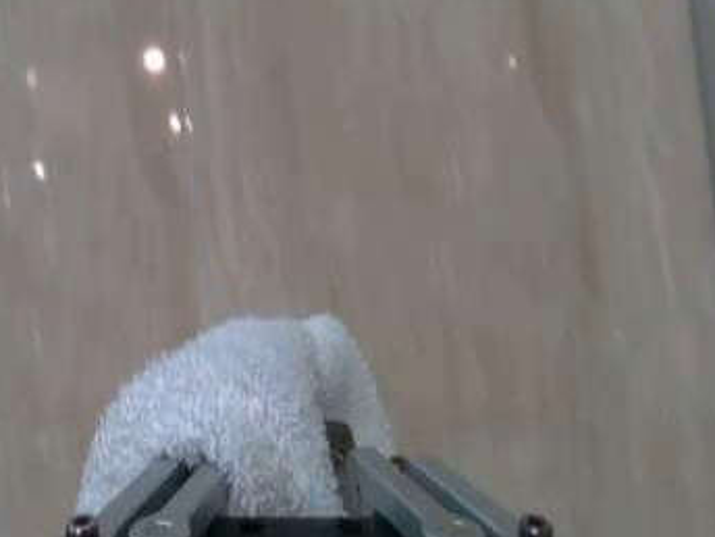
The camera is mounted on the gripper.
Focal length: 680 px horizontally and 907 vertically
(1) whether the towel at (x=233, y=415) is farther from the viewer than the spot at (x=425, y=354)
Solution: No.
(2) Tell me the distance from the viewpoint to the spot at (x=346, y=194). In centimetres, please. A rough figure will do. Leave out the unit.
Solution: 33
(3) Say the depth of the spot at (x=125, y=232). In centimetres, please. A rough figure will do. Leave out the unit.
Solution: 31
(4) Determine whether the spot at (x=589, y=59) is located at a distance greater than 20 cm from the camera.
Solution: Yes.
(5) If you measured straight from the towel at (x=233, y=415) to the spot at (x=585, y=359) with a ruler, what would you get? In centimetres, please. A rough figure will do. Leave out the unit.
Solution: 22
(6) i need the depth for the spot at (x=354, y=275)
In centimetres, please. A rough figure will do. Leave out the unit.
Solution: 33
(7) camera to the spot at (x=585, y=359) distance pls
In centimetres, please. A rough figure will do. Leave out the unit.
Solution: 34
